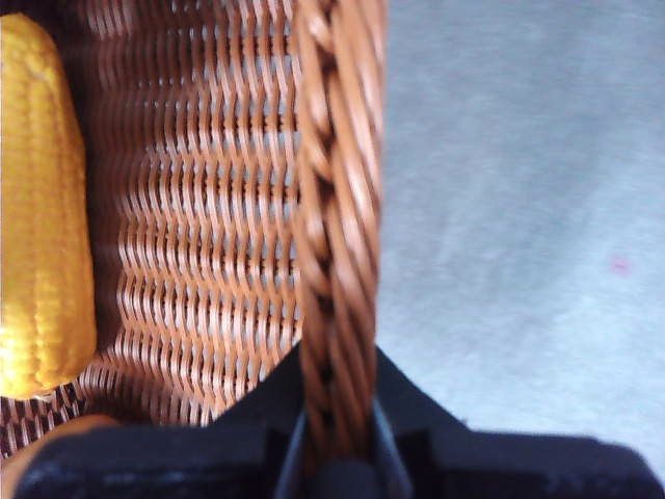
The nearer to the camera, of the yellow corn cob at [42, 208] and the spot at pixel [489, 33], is the yellow corn cob at [42, 208].
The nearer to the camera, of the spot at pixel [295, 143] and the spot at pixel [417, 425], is the spot at pixel [417, 425].
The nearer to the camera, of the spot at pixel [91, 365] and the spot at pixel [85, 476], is the spot at pixel [85, 476].
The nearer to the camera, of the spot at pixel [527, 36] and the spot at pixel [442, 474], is the spot at pixel [442, 474].
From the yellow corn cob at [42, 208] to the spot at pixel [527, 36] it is 259 mm.
